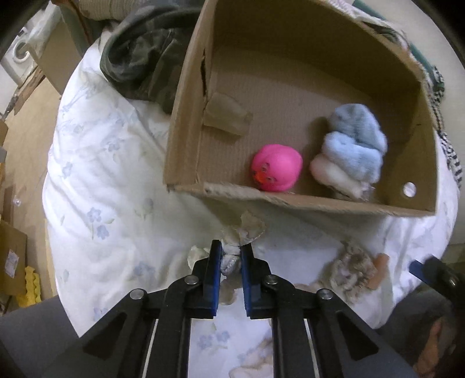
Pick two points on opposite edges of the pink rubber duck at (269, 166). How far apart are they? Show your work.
Real size ≈ 4.4 cm
Opposite edges: (251, 163), (299, 173)
Size in the image = √((299 - 251)² + (173 - 163)²) = 49 px
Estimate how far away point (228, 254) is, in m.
0.112
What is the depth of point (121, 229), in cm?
14.0
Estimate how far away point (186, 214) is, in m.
0.149
